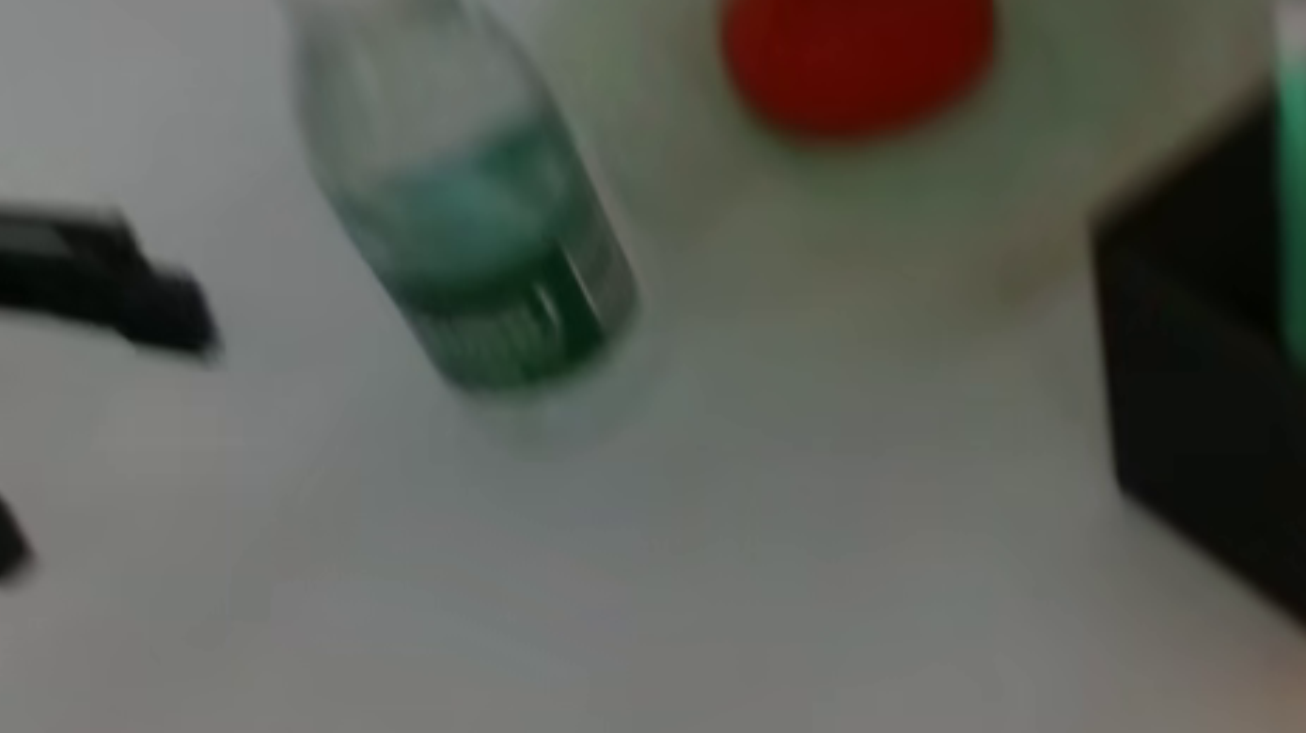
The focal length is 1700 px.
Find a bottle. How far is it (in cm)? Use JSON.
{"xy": [447, 162], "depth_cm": 39.7}
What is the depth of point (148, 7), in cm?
65.4
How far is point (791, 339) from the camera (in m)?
0.49
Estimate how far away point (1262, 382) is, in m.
0.34
